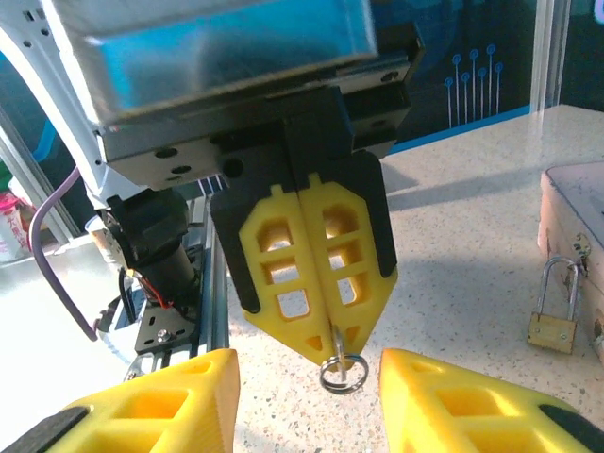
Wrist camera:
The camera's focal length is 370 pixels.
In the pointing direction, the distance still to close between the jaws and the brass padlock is 15.2 centimetres.
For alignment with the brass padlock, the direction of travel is right.
